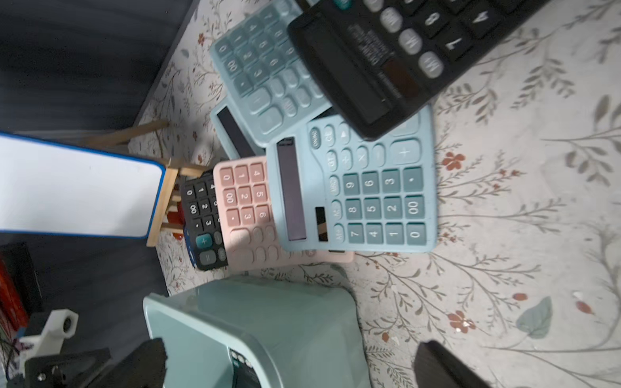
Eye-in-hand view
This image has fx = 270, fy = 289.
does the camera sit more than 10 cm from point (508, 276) yes
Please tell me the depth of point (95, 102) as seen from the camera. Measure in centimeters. 57
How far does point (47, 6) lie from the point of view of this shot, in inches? 14
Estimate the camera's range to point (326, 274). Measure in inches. 13
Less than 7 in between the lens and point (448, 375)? yes
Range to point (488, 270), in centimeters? 22
